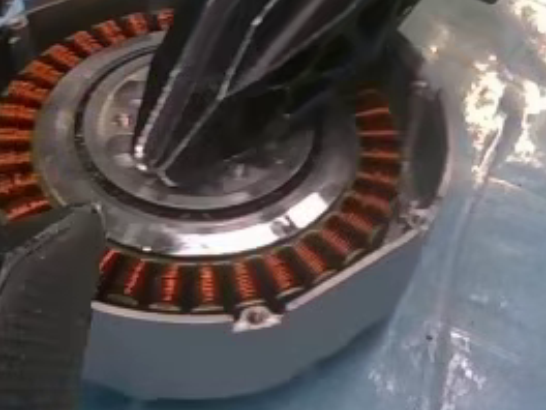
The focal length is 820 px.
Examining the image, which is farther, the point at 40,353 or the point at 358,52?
the point at 358,52

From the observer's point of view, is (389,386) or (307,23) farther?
(389,386)

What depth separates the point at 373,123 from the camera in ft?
0.520

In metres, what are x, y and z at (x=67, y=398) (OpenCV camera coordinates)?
(-0.023, 0.021, 0.092)

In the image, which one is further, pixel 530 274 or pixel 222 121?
pixel 530 274

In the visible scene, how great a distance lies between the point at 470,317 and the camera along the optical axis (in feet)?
0.564

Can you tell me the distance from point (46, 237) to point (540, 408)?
0.362ft

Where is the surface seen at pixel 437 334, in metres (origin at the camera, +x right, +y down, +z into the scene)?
(0.034, 0.027, 0.168)

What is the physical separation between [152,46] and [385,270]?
67 millimetres

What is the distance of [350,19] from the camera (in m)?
0.138

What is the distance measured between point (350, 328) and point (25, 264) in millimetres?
80

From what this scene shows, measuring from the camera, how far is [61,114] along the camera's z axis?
0.500ft

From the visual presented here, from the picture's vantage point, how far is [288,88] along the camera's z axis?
0.464 feet

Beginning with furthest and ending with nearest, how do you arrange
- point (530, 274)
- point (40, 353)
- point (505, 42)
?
point (505, 42) > point (530, 274) > point (40, 353)

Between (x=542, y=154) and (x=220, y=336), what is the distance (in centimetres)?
11.3

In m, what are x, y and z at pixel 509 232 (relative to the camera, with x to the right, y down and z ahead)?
(0.055, 0.007, 0.189)

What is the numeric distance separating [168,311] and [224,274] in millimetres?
11

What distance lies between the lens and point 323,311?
5.42 inches

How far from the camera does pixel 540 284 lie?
17.9 cm

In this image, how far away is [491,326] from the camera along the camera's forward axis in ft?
0.561

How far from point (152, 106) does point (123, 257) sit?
0.086ft

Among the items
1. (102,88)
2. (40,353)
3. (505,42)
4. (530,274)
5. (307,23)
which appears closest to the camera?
(40,353)

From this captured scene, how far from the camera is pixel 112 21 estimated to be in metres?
0.174
